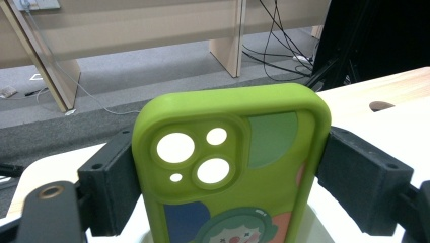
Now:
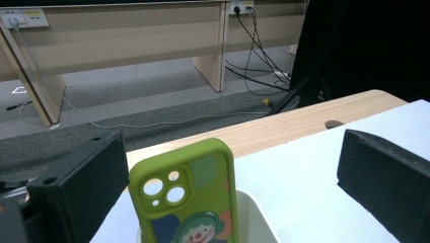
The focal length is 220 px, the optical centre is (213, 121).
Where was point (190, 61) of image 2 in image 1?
[205, 46]
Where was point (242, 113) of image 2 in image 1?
hidden
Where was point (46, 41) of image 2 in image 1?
[58, 23]
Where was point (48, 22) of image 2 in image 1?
[59, 4]
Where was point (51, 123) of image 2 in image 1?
[66, 108]
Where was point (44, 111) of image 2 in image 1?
[59, 97]
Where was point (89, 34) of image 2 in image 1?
[101, 16]
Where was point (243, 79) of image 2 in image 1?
[261, 64]
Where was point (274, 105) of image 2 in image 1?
hidden
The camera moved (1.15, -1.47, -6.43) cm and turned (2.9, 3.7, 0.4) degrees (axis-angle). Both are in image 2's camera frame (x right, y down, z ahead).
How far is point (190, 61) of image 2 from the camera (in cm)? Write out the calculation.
Same point in image 1: (205, 46)
Lens distortion: small
Without the rotation = (205, 46) rotated by (-2.9, -3.7, -0.4) degrees = (190, 58)
Shift in y = 58 - 61 = -3 px, too small to triangulate
Depth ≈ 227.5 cm
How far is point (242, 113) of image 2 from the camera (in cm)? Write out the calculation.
Same point in image 1: hidden, so can't triangulate
Depth ≈ 158.4 cm
